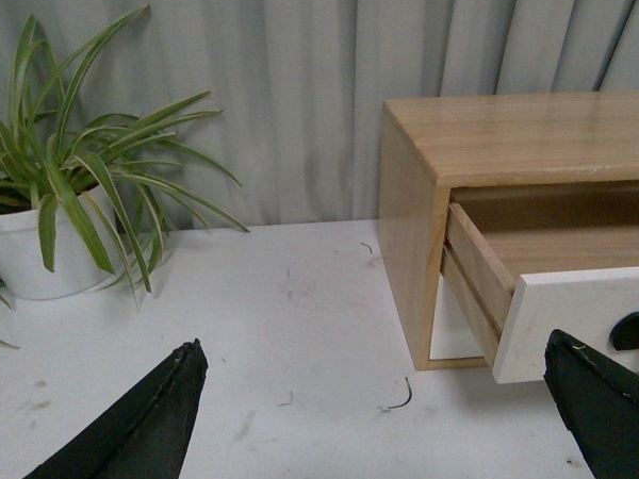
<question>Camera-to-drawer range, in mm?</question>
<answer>It's roughly 223 mm from the lens.</answer>
